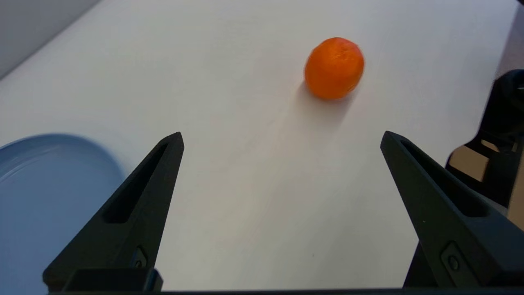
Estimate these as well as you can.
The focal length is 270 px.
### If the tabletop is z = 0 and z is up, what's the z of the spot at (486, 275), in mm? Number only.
245

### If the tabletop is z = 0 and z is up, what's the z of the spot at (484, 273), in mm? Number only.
245

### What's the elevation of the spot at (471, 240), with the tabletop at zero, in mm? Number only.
244

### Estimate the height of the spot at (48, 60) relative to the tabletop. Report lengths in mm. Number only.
0

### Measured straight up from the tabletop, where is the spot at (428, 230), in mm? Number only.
225

